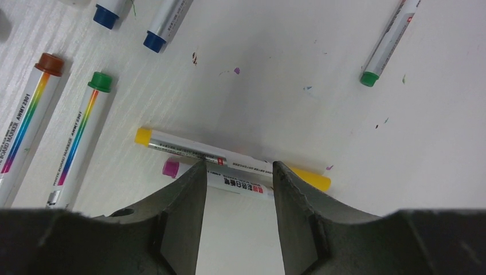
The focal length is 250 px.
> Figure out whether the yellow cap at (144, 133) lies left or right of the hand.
Left.
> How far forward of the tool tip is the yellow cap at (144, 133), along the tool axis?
8 millimetres.
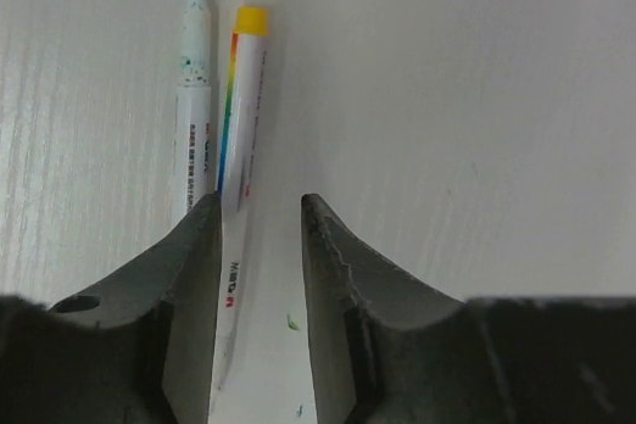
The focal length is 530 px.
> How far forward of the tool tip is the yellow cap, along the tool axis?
44 millimetres.
